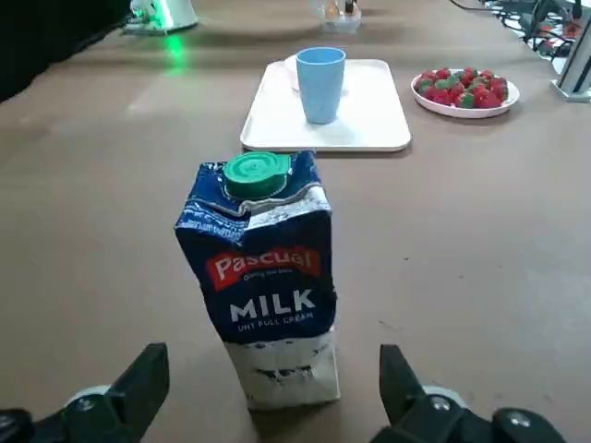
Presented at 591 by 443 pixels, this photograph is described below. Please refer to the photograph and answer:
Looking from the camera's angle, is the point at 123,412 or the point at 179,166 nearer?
the point at 123,412

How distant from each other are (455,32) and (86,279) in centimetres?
105.7

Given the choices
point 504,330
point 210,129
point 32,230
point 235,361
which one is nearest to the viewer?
point 235,361

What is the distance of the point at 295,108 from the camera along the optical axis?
652mm

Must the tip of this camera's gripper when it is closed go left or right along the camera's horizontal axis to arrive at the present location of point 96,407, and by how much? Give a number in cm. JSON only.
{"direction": "left", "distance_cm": 4.8}

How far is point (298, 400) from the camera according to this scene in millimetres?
268

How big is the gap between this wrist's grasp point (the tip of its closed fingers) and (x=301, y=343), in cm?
5.7

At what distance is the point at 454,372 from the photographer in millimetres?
292

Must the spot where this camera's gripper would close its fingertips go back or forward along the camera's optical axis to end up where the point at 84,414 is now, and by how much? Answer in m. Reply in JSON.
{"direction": "back", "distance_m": 0.061}

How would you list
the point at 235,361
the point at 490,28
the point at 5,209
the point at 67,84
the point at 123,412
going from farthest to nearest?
the point at 490,28, the point at 67,84, the point at 5,209, the point at 235,361, the point at 123,412

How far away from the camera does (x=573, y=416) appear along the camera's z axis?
0.866 feet

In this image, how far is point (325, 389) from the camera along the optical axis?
26.1 centimetres

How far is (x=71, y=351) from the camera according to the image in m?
0.322

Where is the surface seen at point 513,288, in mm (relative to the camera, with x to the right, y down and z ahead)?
(214, 65, 349)

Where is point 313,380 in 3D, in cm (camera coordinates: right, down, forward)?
(1.2, 10.9, 24.6)

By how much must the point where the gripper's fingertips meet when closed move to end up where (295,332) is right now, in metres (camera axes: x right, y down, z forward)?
(0.008, 0.007, 0.045)

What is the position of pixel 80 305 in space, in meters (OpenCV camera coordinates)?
(-0.219, 0.083, 0.360)

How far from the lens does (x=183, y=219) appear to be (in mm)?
149

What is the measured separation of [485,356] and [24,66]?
106.8 centimetres

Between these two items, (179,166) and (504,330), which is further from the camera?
(179,166)

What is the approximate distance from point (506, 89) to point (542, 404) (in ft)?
1.778

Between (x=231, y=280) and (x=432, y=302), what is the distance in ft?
0.798

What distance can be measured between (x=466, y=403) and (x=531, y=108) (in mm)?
563

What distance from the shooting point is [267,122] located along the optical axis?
615 millimetres

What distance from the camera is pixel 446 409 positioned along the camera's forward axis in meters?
0.092

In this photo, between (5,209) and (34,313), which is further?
(5,209)

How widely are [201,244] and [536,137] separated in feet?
1.940
